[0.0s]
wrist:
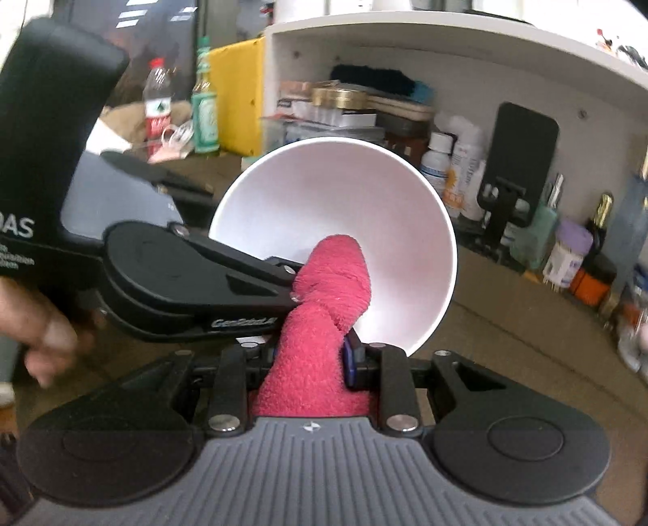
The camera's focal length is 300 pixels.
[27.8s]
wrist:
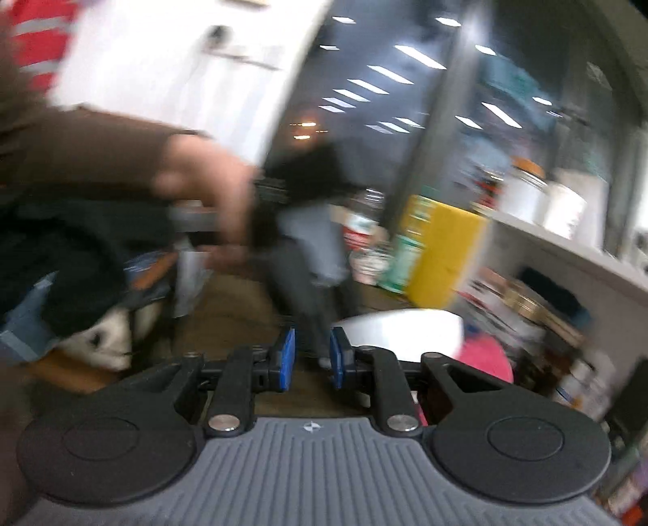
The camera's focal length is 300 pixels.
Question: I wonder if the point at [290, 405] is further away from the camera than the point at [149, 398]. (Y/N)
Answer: Y.

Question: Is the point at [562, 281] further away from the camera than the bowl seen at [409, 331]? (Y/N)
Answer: Y.

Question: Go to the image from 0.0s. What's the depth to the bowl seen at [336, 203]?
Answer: Roughly 177 mm.

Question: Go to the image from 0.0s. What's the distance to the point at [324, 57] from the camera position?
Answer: Roughly 431 mm.

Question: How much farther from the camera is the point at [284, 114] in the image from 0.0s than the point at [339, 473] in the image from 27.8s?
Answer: 374 mm.

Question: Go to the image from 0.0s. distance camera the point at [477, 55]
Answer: Roughly 296 mm.

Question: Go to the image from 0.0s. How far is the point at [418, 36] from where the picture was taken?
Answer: Roughly 288 mm.

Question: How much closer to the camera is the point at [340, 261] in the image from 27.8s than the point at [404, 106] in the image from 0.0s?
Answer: 143 mm.

